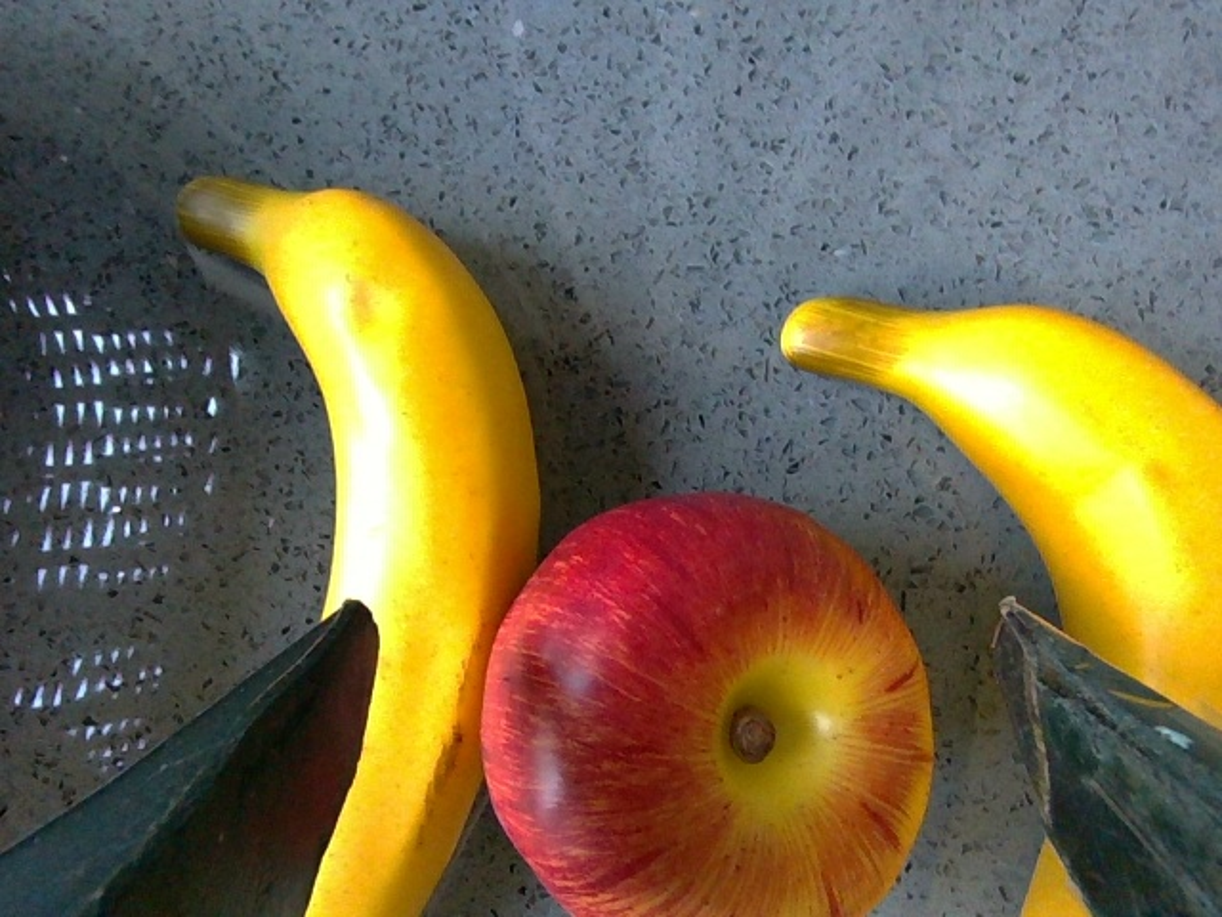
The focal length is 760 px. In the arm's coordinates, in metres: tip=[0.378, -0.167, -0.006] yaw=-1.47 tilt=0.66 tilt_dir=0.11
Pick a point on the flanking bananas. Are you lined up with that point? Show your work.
Flanking bananas: pixel (411, 480)
Where the gripper would land if lowered straight down: (675, 628)
Gap right in the picture ≈ -0.046 m
Gap up in the picture ≈ 0.024 m
Picture right, in the arm's axes = (cos(yaw), sin(yaw)) = (cos(-1.47), sin(-1.47)) = (0.101, -0.995)
Picture up, in the arm's axes = (-sin(yaw), cos(yaw)) = (0.995, 0.101)
Move = gap right * picture right + gap up * picture up = -0.046 * (0.101, -0.995) + 0.024 * (0.995, 0.101) = (0.019, 0.048) m
Goal = tip + move = (0.378, -0.167) + (0.019, 0.048) = (0.397, -0.119) m
Distance to move = sqrt(0.019^2 + 0.048^2) = 0.052 m
Lined up (within 0.02 m)? 0.052 >= 0.02, so no
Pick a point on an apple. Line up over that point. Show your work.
Apple: pixel (707, 709)
Where the gripper would land if lowered straight down: (675, 628)
Gap right in the picture ≈ 0.005 m
Gap up in the picture ≈ -0.011 m
Picture right, in the arm's axes = (cos(yaw), sin(yaw)) = (cos(-1.47), sin(-1.47)) = (0.101, -0.995)
Picture up, in the arm's axes = (-sin(yaw), cos(yaw)) = (0.995, 0.101)
Move = gap right * picture right + gap up * picture up = 0.005 * (0.101, -0.995) + (-0.011) * (0.995, 0.101) = (-0.010, -0.006) m
Goal = tip + move = (0.378, -0.167) + (-0.010, -0.006) = (0.368, -0.173) m
Distance to move = sqrt((-0.010)^2 + (-0.006)^2) = 0.012 m
Lined up to begin with (within 0.02 m)? 0.012 < 0.02, so yes
